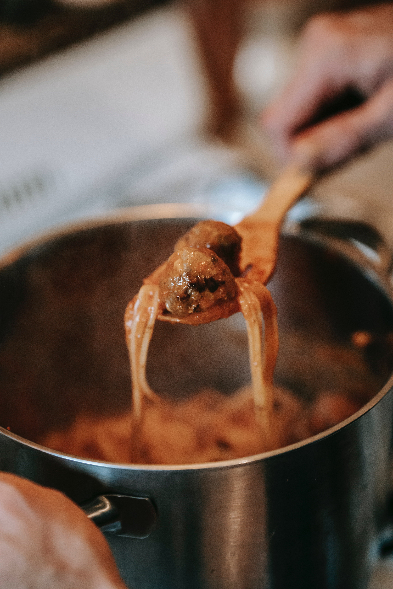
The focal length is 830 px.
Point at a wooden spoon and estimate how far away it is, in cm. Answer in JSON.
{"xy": [252, 243], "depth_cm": 50.9}
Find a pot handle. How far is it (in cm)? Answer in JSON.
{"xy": [122, 515], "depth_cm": 38.9}
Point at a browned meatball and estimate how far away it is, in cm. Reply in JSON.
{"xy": [195, 281], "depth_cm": 42.0}
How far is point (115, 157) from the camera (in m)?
0.744
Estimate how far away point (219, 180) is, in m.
0.739
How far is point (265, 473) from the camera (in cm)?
38.3
